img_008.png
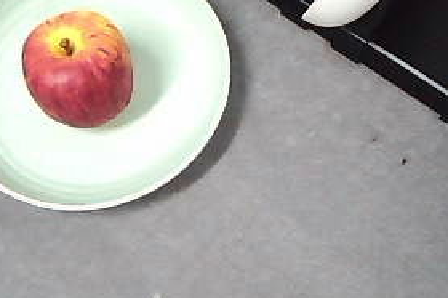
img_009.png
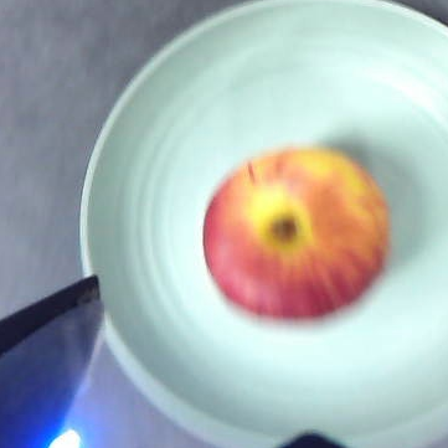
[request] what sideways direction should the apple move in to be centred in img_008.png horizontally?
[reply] Right.
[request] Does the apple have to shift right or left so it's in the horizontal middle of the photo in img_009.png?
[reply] Left.
